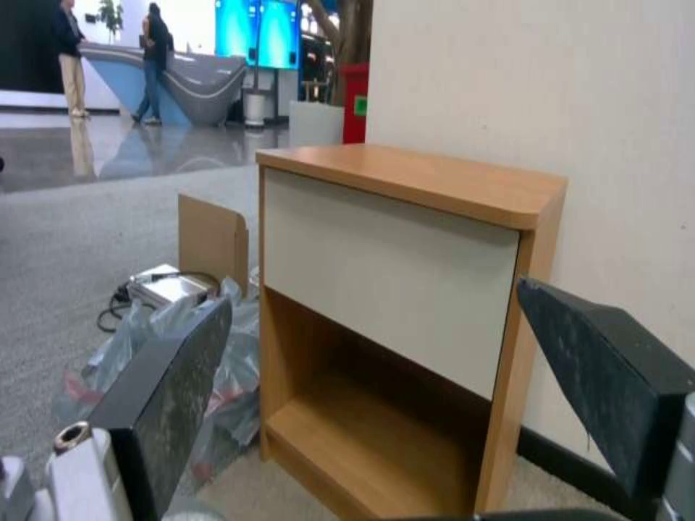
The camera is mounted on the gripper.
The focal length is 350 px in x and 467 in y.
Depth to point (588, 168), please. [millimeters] 596 millimeters.
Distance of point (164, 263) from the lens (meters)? 1.307 meters.
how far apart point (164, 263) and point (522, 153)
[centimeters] 121.2 centimeters.
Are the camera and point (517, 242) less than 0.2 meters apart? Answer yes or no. No.
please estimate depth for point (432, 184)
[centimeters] 43.1 centimeters.
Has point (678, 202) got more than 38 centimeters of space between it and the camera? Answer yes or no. Yes.
